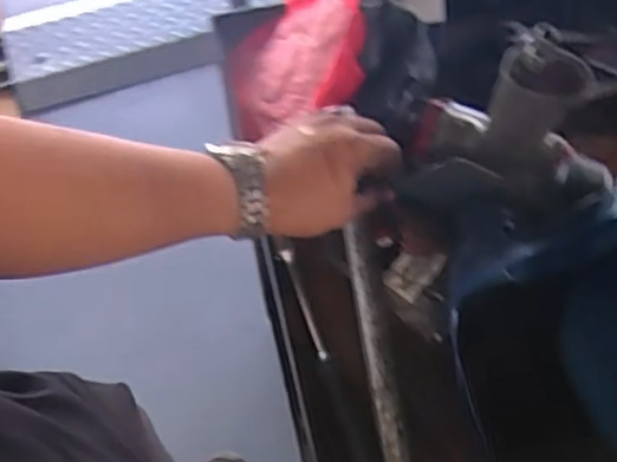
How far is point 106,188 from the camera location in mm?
417

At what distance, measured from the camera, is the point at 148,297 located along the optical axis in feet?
5.213

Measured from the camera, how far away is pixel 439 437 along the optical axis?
1.804ft

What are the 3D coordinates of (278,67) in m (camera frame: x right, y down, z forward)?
(-0.027, -0.142, 0.637)

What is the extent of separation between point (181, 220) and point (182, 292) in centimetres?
116.7

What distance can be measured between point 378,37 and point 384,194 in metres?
0.131

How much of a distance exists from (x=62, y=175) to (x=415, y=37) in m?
0.311

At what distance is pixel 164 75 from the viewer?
5.355 ft

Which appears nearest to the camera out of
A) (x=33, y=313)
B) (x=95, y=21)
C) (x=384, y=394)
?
(x=384, y=394)

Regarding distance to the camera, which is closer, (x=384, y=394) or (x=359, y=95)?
(x=384, y=394)

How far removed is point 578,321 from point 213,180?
0.333 metres

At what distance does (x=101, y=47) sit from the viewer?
66.11 inches

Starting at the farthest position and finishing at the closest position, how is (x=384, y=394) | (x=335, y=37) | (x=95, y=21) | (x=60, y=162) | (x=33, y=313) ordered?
1. (x=95, y=21)
2. (x=33, y=313)
3. (x=335, y=37)
4. (x=384, y=394)
5. (x=60, y=162)

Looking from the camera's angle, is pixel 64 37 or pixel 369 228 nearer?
pixel 369 228

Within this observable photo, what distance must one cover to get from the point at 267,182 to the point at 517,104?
0.560 feet

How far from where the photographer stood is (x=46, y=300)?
154.2 centimetres

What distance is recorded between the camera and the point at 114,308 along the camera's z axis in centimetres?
156.1

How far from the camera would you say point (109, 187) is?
41.8cm

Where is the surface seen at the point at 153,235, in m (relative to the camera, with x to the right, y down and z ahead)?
(-0.101, 0.004, 0.457)

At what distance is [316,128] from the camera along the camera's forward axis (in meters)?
0.507

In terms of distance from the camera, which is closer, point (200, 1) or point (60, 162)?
point (60, 162)

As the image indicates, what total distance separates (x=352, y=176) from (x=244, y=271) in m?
1.140

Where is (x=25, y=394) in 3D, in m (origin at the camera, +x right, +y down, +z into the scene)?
(-0.200, 0.115, 0.482)
